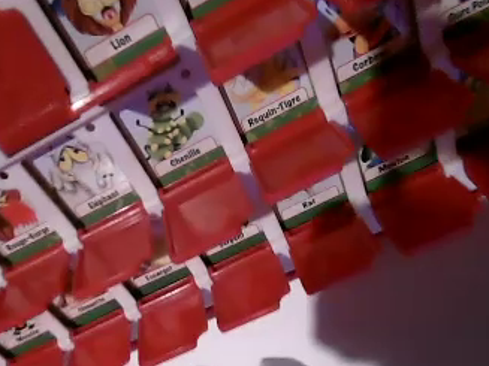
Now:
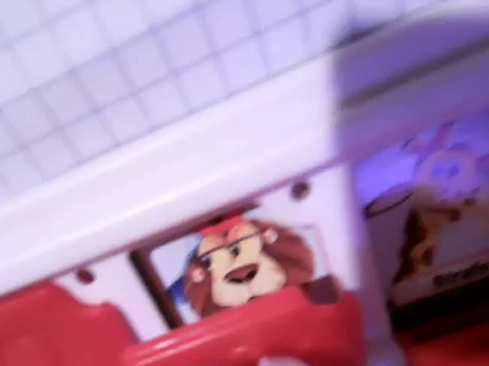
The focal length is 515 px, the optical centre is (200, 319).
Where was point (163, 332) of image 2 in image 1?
[52, 32]
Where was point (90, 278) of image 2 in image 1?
out of view
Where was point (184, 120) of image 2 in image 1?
out of view
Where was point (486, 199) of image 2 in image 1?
out of view
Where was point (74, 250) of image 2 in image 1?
out of view
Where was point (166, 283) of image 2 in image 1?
out of view
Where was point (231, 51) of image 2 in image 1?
out of view
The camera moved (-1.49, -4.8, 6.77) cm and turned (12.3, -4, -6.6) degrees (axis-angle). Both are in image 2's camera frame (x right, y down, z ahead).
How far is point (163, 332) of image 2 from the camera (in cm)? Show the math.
In image 1: (52, 32)
Lens distortion: small
Without the rotation = (52, 32) rotated by (-12.3, 4, 6.6) degrees = (126, 155)
Disparity in y = 155 - 332 = -177 px
Pixels from centre = 155 - 319 = -164 px
Depth = (focal length * move down - pixels from centre * move ahead) / disparity = (515 * (-4.8) - (-164) * 6.77) / (-177) = (-2472 - (-1110.28)) / (-177) = -1361.72 / (-177) = 7.7 cm
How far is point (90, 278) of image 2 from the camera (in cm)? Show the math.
In image 1: out of view, so can't triangulate
Depth by eye ≈ 7.4 cm
